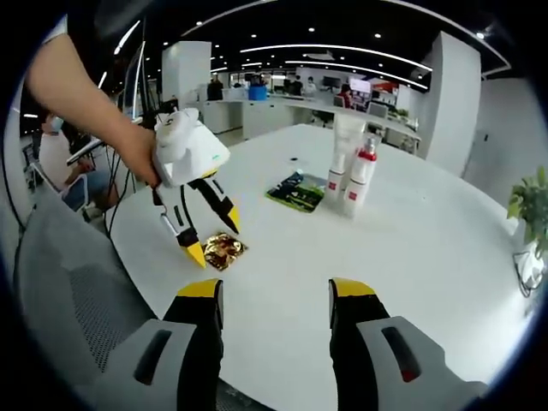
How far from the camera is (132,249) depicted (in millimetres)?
248

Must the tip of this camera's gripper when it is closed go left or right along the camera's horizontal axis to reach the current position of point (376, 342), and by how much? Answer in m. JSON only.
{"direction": "right", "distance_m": 0.025}

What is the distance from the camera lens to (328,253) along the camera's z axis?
27.4cm

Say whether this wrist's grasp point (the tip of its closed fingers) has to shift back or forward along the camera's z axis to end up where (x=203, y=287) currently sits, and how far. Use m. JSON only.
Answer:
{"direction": "back", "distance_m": 0.038}

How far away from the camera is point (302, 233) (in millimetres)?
310

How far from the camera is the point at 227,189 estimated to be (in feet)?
1.376

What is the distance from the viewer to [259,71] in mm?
4513

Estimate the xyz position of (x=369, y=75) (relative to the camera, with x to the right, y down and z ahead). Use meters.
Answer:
(2.853, -3.835, 3.964)

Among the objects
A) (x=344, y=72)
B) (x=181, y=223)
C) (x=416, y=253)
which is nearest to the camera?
(x=181, y=223)

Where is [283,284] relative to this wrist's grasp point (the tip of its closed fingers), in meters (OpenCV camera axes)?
(0.000, 0.057, 0.100)

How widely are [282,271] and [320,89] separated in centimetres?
557.1

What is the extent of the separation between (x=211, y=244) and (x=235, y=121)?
3.766 meters

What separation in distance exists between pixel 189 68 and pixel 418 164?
4733 millimetres

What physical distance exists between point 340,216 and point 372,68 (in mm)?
6008

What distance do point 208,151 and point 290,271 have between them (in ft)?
0.625

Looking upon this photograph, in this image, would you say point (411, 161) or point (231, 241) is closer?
point (231, 241)

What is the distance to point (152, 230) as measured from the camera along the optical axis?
11.53 inches

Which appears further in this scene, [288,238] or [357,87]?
[357,87]

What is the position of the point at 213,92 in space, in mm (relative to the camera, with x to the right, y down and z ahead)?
(-1222, -2164, 2950)

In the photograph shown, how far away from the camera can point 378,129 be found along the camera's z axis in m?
3.652

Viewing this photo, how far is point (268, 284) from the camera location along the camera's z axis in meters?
0.227

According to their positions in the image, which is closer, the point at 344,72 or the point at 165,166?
the point at 165,166

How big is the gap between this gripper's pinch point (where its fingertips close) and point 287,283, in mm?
116

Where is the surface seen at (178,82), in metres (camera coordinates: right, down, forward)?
(-2.258, -2.774, 3.087)

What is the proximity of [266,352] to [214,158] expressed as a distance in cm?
22.0

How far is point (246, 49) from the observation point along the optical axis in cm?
388.9

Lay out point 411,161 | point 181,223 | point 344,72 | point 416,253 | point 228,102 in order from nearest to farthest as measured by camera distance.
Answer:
point 181,223, point 416,253, point 411,161, point 228,102, point 344,72
